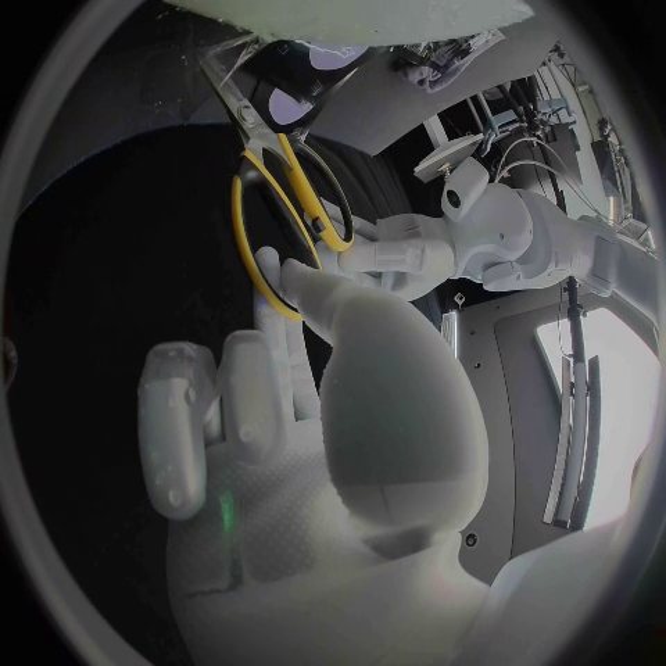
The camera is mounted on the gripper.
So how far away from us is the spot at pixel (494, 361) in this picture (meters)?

1.483

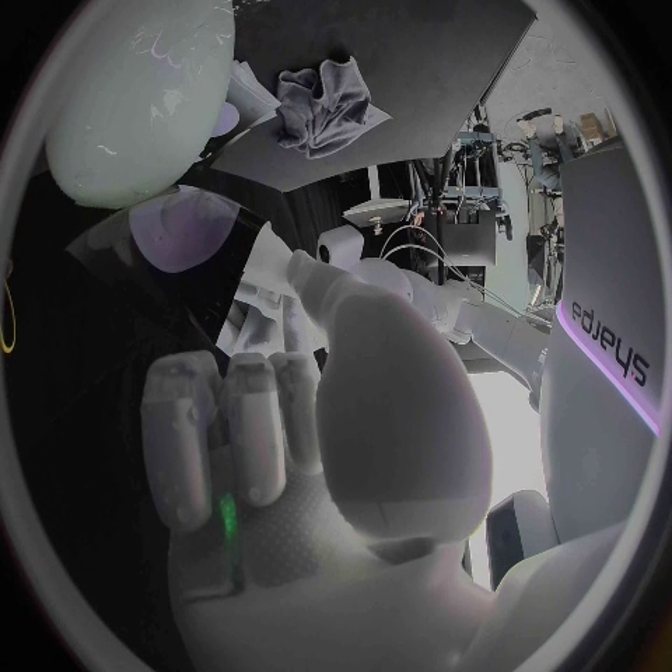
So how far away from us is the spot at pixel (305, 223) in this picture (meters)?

1.571

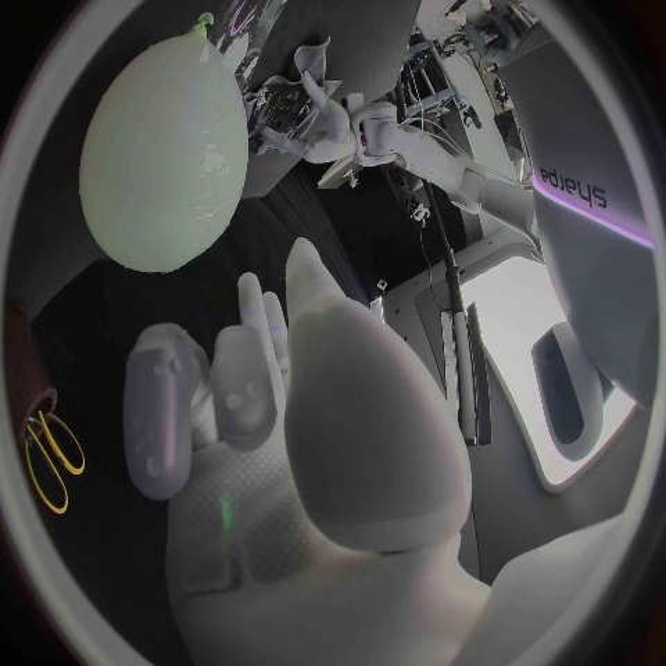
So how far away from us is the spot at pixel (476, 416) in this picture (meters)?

0.420

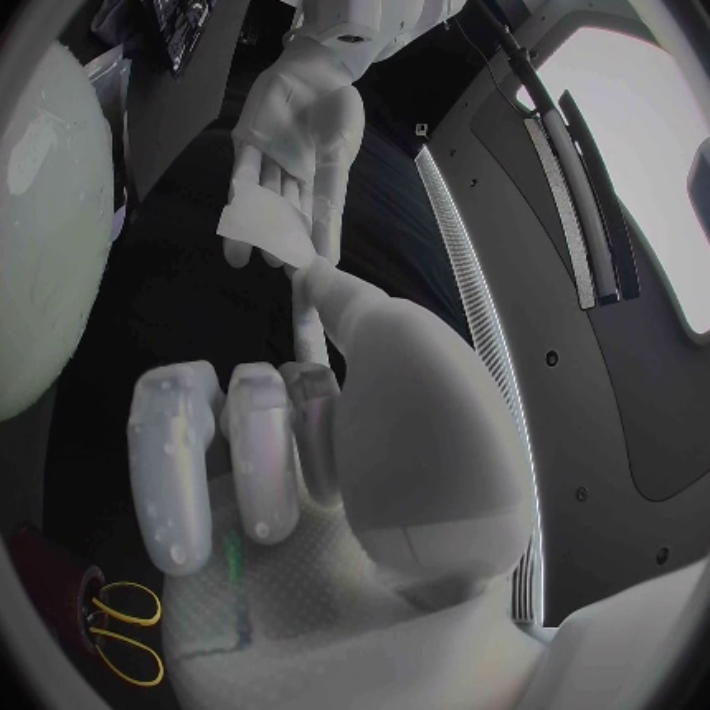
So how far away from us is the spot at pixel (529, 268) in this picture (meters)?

1.125

